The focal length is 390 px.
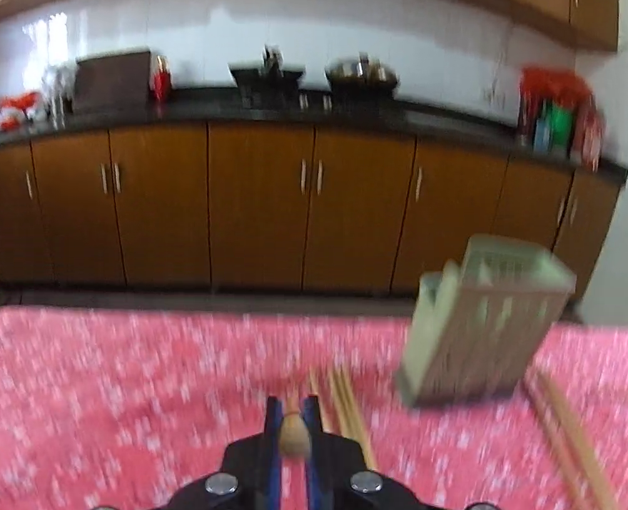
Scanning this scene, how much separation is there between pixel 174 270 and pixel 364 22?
148.3 centimetres

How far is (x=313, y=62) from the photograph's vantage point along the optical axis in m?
1.72

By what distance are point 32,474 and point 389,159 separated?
139.4 cm

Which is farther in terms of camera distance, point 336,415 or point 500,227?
point 500,227

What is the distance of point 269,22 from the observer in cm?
161.2

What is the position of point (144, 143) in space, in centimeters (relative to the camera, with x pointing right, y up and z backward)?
(-61.0, 42.8, -127.6)

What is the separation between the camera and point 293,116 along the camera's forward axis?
1298 mm

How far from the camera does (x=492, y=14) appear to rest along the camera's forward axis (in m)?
1.63

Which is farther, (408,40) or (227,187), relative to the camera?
(408,40)

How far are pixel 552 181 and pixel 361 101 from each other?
903 millimetres

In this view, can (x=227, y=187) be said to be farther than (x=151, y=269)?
No

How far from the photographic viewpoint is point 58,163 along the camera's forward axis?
1.25 metres

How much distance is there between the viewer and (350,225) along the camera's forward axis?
149.9 cm

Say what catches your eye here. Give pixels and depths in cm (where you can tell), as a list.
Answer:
- wooden chopstick (294,440)
- chopstick holder (482,333): 28.5 cm
- tablecloth (44,470): 20.7 cm

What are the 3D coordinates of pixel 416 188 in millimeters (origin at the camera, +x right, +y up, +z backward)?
(396, 265, -1449)

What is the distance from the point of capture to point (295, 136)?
133.1 cm

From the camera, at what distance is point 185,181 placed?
1360mm

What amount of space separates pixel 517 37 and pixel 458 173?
1.12 m
